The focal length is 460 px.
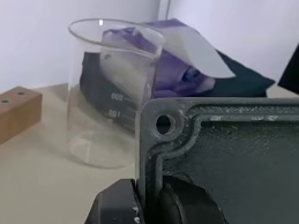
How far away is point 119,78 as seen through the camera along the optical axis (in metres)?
0.437

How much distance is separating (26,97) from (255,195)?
42.1 centimetres

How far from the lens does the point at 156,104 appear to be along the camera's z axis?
0.091 metres

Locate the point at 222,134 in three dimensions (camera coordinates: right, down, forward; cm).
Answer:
(1.6, 0.5, 10.4)

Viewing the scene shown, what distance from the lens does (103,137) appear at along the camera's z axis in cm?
44.7

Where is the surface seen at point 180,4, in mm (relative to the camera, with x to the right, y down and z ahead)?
(68, -241, 1065)

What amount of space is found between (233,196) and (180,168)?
1.4cm

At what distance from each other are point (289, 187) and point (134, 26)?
0.423 meters

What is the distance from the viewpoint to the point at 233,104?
0.096 meters

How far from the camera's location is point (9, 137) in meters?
0.473

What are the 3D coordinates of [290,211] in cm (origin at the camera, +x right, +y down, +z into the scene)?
(3.3, 2.3, 10.8)

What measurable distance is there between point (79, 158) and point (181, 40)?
197mm

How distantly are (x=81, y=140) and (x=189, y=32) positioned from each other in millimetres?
217

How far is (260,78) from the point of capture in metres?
0.656

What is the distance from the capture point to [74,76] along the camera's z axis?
0.439m

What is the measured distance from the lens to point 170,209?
0.258 ft

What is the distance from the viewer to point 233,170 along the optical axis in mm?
105
